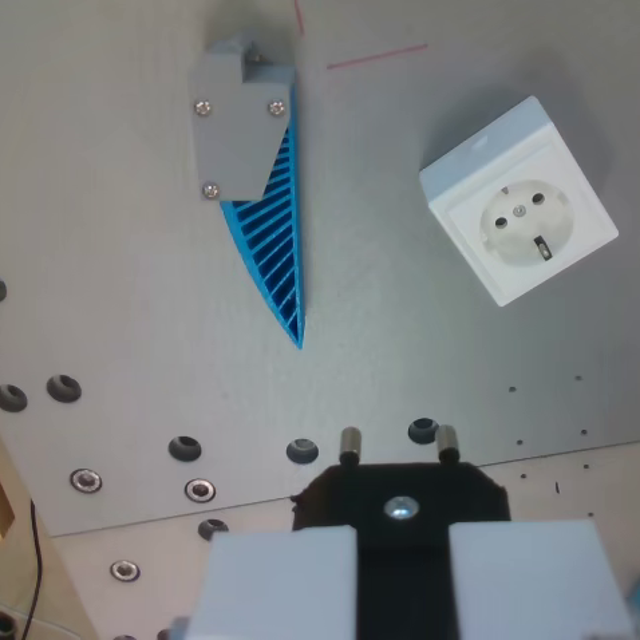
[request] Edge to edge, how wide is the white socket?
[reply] 0.060 m
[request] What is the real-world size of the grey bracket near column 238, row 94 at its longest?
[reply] 0.068 m
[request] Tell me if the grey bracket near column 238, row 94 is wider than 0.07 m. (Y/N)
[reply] N
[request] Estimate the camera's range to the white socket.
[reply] 0.351 m
